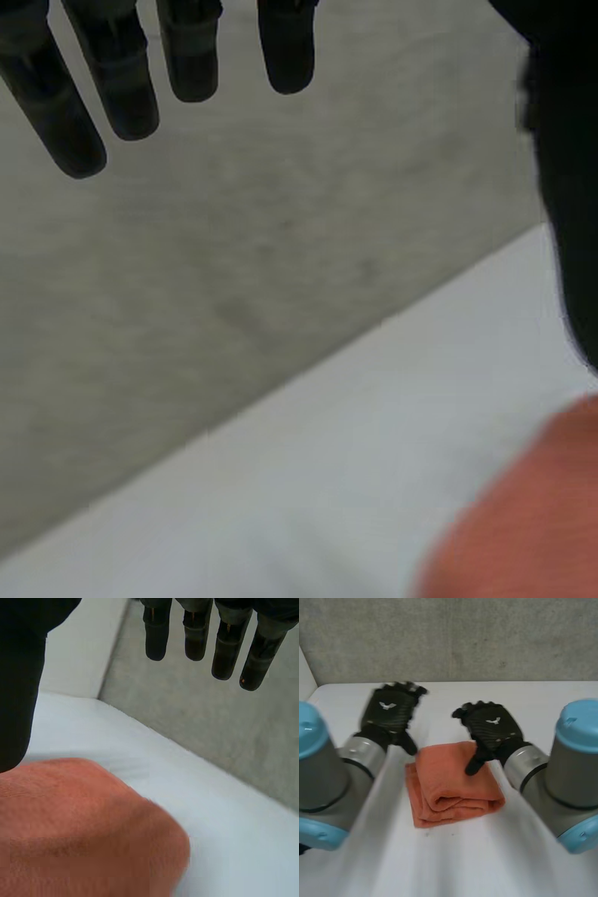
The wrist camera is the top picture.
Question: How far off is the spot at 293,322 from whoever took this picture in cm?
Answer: 70.2 centimeters

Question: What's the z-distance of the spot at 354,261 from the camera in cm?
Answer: 73.2 centimeters

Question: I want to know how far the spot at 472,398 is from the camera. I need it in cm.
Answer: 47.0 centimeters

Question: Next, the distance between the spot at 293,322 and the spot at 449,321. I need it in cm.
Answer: 18.2 centimeters

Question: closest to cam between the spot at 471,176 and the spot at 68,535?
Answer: the spot at 68,535

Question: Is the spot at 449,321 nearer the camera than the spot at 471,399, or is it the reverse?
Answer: the spot at 471,399

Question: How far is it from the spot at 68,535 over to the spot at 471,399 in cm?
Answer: 40.8 centimeters

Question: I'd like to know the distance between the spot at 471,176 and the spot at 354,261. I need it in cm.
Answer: 22.0 centimeters

